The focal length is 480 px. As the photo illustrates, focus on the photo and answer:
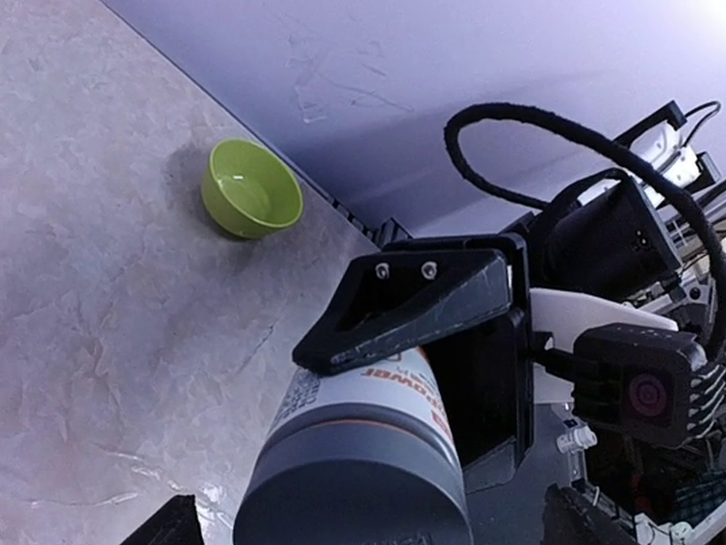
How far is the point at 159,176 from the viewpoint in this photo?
0.44m

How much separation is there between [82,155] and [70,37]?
18.7cm

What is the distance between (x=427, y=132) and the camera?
2.107 feet

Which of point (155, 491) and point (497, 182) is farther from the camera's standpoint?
point (497, 182)

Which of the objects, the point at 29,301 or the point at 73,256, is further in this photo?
the point at 73,256

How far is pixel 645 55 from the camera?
0.51 meters

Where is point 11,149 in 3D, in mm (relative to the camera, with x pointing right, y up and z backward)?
(-302, 108, -324)

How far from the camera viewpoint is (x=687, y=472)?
254.5 centimetres

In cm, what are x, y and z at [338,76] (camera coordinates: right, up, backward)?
(-3.4, 26.7, -61.3)

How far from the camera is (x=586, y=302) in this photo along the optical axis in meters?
0.17

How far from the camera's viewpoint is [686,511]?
1946 mm

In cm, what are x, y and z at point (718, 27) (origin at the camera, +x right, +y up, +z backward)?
(47.1, 33.0, -45.2)

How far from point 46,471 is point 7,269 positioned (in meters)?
0.15

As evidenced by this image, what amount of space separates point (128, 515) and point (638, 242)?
345 millimetres

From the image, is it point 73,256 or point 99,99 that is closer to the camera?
point 73,256

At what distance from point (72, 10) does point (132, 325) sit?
42.5 cm

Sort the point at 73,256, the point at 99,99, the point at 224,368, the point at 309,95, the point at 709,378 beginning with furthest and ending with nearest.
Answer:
the point at 309,95 > the point at 99,99 > the point at 224,368 > the point at 73,256 > the point at 709,378

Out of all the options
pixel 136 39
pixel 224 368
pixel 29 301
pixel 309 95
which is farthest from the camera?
pixel 309 95

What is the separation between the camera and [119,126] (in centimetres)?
43.0

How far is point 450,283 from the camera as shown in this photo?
15.3 cm

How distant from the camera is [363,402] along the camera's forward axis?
10.5 cm

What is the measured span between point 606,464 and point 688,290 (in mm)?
2506

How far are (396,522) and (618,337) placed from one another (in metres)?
0.10
